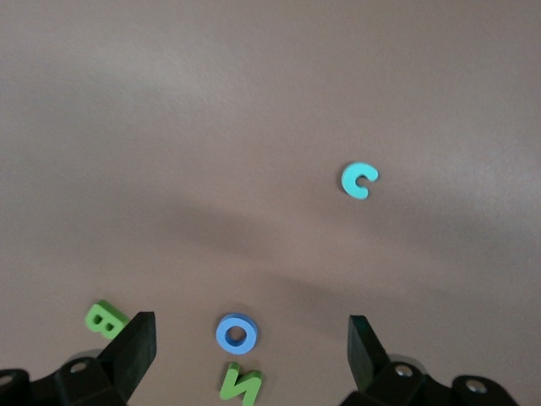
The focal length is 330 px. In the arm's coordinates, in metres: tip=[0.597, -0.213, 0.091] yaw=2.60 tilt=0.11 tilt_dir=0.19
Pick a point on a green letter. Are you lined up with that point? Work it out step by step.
Green letter: at (248, 385)
Spot straight below the gripper: (269, 266)
Gap right in the image ≈ -0.019 m
Gap up in the image ≈ -0.102 m
Image right, in the arm's axes = (cos(yaw), sin(yaw)) = (cos(2.60), sin(2.60)) = (-0.857, 0.516)
Image up, in the arm's axes = (-sin(yaw), cos(yaw)) = (-0.516, -0.857)
Move = gap right * image right + gap up * image up = -0.019 * (-0.857, 0.516) + (-0.102) * (-0.516, -0.857) = (0.069, 0.078) m
New position = tip + move = (0.597, -0.213) + (0.069, 0.078) = (0.666, -0.135) m
Length of the move = sqrt(0.069^2 + 0.078^2) = 0.104 m
Lined up (within 0.02 m)? 0.104 >= 0.02, so no
